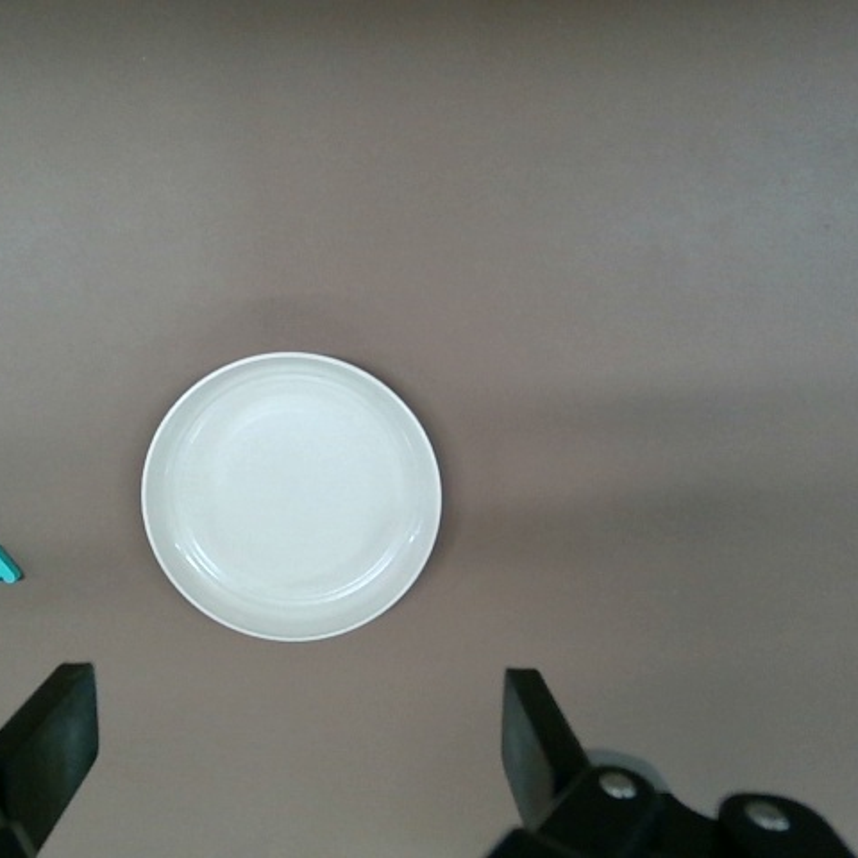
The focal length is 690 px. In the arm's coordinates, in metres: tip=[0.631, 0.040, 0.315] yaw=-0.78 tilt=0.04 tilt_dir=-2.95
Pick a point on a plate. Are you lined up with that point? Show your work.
Plate: pixel (294, 487)
Spot straight below the gripper: (340, 451)
Error right in the image ~ -0.032 m
Error up in the image ~ -0.025 m
Image right, in the arm's axes = (cos(yaw), sin(yaw)) = (cos(-0.78), sin(-0.78)) = (0.711, -0.703)
Image up, in the arm's axes = (-sin(yaw), cos(yaw)) = (0.703, 0.711)
Move = error right * image right + error up * image up = -0.032 * (0.711, -0.703) + (-0.025) * (0.703, 0.711) = (-0.040, 0.005) m
New position = tip + move = (0.631, 0.040) + (-0.040, 0.005) = (0.591, 0.045) m
Distance to move = sqrt((-0.040)**2 + 0.005**2) = 0.040 m
Lined up (within 0.02 m)? 0.040 >= 0.02, so no
